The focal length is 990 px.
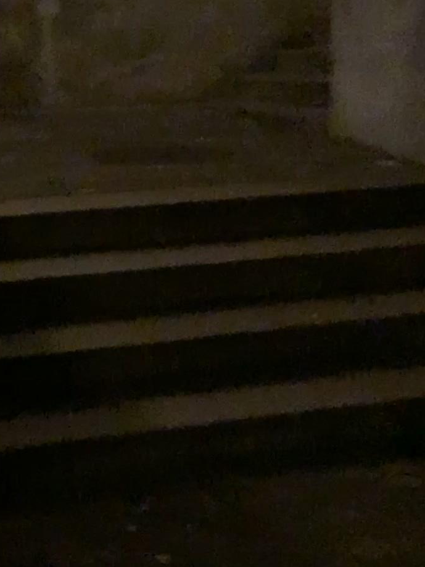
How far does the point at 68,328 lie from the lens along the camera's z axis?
10.3 feet

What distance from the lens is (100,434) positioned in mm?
2810

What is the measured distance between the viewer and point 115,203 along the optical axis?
144 inches

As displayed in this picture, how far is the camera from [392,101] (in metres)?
4.34

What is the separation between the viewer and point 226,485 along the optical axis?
2.71 metres

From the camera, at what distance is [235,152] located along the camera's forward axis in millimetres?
4590

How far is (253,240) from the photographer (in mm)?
3565

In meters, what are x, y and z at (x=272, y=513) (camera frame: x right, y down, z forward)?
(0.15, 0.58, 2.58)

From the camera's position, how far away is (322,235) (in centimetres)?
360

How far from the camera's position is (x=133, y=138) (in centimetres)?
489
